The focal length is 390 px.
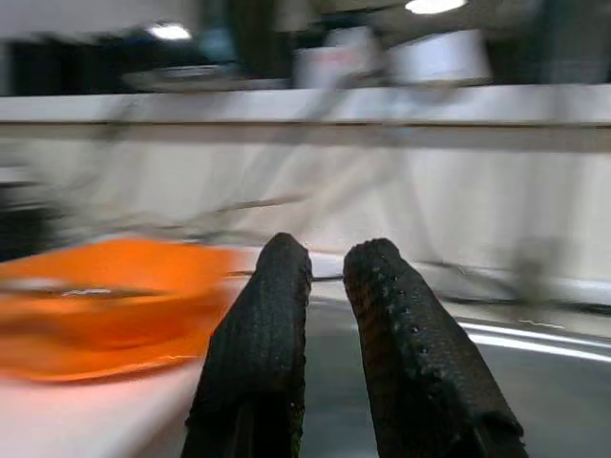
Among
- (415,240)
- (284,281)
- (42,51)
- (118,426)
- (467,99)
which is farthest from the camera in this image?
(42,51)

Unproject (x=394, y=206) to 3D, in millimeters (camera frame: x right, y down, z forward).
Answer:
(113, -20, 480)

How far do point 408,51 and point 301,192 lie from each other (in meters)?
0.214

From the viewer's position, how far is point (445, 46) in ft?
1.282

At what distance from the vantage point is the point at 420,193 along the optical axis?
46.7 centimetres

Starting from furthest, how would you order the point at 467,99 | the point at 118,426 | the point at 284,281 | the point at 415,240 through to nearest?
the point at 415,240 > the point at 467,99 > the point at 118,426 > the point at 284,281

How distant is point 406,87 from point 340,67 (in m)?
0.087

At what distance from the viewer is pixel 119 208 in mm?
624

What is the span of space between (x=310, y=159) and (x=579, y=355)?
0.355m

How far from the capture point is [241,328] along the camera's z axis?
64 millimetres

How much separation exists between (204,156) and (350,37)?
0.255 m

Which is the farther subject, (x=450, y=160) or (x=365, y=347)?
(x=450, y=160)

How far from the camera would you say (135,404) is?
24.3 centimetres

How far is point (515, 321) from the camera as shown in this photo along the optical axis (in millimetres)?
381

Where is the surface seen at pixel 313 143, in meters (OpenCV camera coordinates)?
(0.012, -0.103, 0.499)

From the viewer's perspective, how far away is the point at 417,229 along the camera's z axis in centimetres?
47.5

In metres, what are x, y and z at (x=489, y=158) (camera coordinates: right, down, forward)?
(0.211, -0.073, 0.435)

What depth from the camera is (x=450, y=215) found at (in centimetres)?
45.9

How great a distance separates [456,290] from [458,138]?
6.96 inches

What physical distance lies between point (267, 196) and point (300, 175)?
0.056 metres

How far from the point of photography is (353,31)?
1.520ft

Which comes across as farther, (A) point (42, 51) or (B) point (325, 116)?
(A) point (42, 51)

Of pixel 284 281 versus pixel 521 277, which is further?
pixel 521 277
